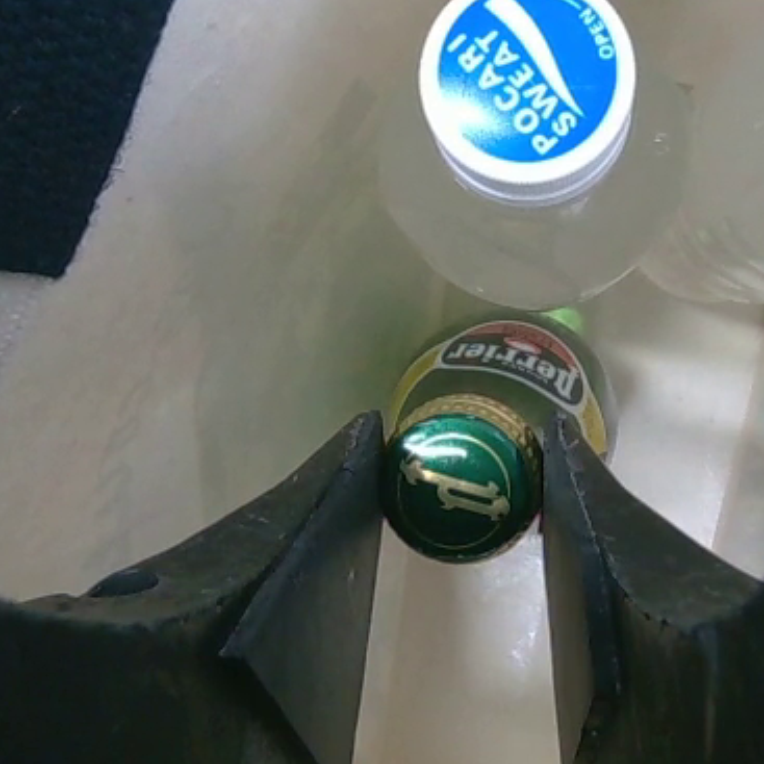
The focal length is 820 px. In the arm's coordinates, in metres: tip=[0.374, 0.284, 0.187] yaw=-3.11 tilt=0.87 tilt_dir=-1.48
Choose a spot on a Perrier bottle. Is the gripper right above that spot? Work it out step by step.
Perrier bottle: at (477, 400)
Where the gripper would land: (461, 436)
Error right in the picture ≈ 0.004 m
Error up in the picture ≈ 0.007 m
Picture right, in the arm's axes = (cos(yaw), sin(yaw)) = (cos(-3.11), sin(-3.11)) = (-1.000, -0.032)
Picture up, in the arm's axes = (-sin(yaw), cos(yaw)) = (0.032, -1.000)
Move = error right × picture right + error up × picture up = 0.004 × (-1.000, -0.032) + 0.007 × (0.032, -1.000) = (-0.004, -0.007) m
Goal = tip + move = (0.374, 0.284) + (-0.004, -0.007) = (0.370, 0.277) m
Length of the move = √((-0.004)² + (-0.007)²) = 0.008 m
Lined up (within 0.02 m)? 0.008 < 0.02, so yes
